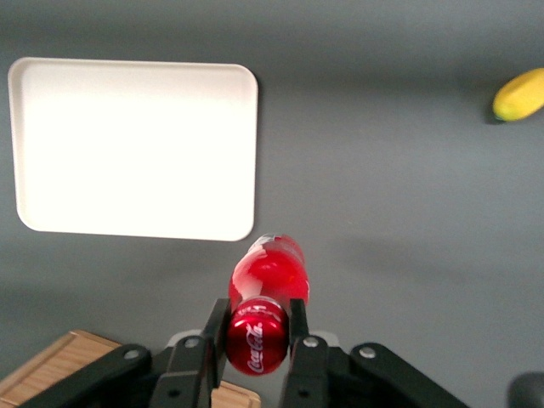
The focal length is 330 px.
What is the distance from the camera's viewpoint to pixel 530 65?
1.576ft

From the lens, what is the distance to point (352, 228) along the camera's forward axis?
1.702ft

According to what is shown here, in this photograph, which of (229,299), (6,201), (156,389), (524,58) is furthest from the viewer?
(6,201)

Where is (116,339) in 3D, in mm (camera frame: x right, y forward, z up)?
(-272, 555, -231)

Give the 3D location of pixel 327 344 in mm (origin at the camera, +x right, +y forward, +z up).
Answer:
(17, 107, -46)

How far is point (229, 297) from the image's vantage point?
6.81 inches

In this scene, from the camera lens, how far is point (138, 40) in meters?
0.49

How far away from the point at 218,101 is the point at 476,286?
505 mm

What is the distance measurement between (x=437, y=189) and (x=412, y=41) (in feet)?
0.74

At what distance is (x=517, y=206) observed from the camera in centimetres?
50.8

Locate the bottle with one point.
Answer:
(265, 292)

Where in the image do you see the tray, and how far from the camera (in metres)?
(136, 149), 0.511 metres

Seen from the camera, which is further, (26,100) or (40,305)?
(40,305)

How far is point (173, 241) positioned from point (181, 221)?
37 millimetres

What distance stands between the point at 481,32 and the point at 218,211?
18.71 inches

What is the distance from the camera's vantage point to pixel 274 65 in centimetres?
48.9

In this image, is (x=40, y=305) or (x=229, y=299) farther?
(x=40, y=305)

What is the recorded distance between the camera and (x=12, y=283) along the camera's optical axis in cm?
54.6

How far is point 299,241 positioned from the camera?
20.59 inches
